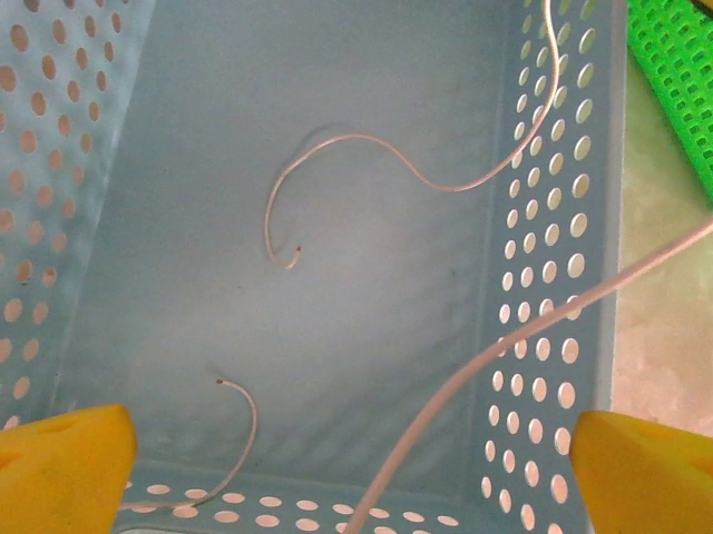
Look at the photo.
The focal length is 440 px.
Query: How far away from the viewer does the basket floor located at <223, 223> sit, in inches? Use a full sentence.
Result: Relative to the camera, the basket floor located at <223, 223> sits at a depth of 8.1 in.
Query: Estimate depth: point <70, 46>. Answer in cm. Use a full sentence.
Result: The camera is separated from point <70, 46> by 17.3 cm.
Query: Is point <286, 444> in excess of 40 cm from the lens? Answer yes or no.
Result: No
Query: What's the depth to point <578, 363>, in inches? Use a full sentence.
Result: Relative to the camera, point <578, 363> sits at a depth of 5.5 in.
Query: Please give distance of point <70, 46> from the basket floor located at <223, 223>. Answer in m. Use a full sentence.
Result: The Euclidean distance from point <70, 46> to the basket floor located at <223, 223> measures 0.092 m.
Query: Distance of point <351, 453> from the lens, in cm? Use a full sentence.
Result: From the viewpoint of this photo, point <351, 453> is 19.7 cm away.
